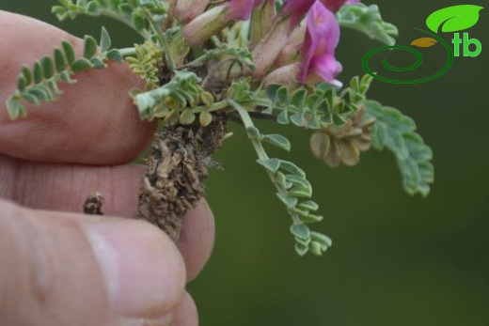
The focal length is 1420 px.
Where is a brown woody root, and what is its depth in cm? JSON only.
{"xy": [174, 174], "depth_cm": 22.5}
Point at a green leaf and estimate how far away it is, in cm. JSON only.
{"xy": [402, 147], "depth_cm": 20.9}
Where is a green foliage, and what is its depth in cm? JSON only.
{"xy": [289, 188], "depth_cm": 22.0}
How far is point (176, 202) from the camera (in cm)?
22.8
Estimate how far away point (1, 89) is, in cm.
25.3
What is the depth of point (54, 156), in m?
0.266
